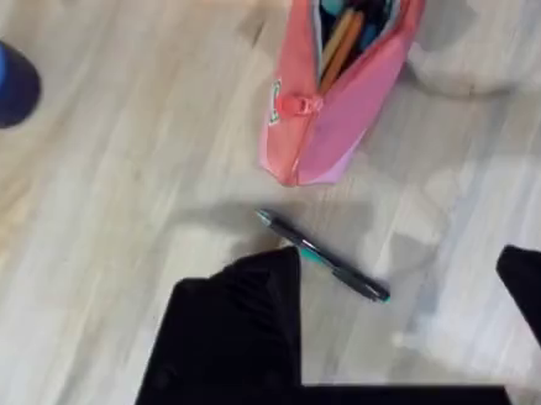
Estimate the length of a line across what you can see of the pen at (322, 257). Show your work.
Actual size ≈ 14.3 cm
Endpoints: (257, 212), (387, 301)
Apparent size = √((387 − 257)² + (301 − 212)²) = 158 px
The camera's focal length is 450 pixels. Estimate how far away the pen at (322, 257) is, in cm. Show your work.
Distance = focal length × actual size / apparent size = 450 × 14.3 / 158 = 40.7 cm
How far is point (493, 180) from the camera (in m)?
0.426
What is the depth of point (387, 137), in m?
0.426
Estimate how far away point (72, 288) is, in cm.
41.1
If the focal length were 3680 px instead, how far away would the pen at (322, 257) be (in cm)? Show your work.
Distance = focal length × actual size / apparent size = 3680 × 14.3 / 158 = 333.1 cm
